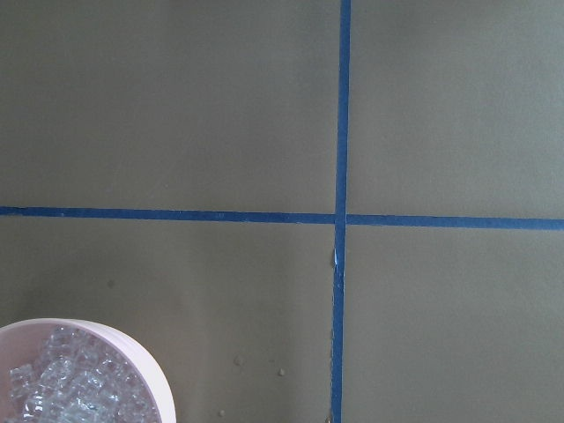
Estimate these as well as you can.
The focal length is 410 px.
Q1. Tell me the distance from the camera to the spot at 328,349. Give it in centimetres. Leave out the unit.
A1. 39.0

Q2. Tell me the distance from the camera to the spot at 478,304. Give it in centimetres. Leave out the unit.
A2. 37.9

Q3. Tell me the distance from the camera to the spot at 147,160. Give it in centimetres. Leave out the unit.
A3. 42.4

